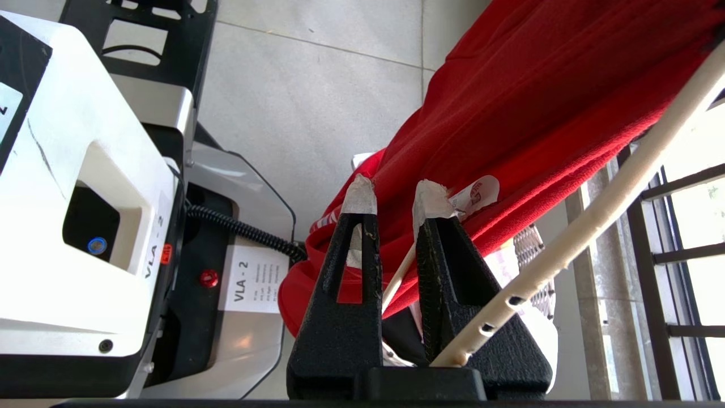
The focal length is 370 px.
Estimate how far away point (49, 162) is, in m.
0.177
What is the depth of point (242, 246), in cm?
59.9
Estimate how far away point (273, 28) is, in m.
1.056
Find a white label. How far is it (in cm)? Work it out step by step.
Location: (257, 265)
Endpoints: (249, 312), (259, 247)
Apparent size = sqrt((259 - 249)**2 + (312 - 247)**2) = 66 px
Real size ~ 10.2 cm
Distance from the camera = focal length * real size / apparent size = 370 * 10.2 / 66 = 57.2 cm
